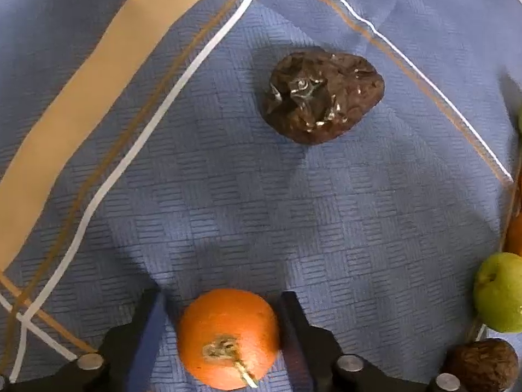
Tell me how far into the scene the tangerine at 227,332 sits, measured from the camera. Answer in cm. 10 centimetres
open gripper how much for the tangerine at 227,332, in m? 0.03 metres
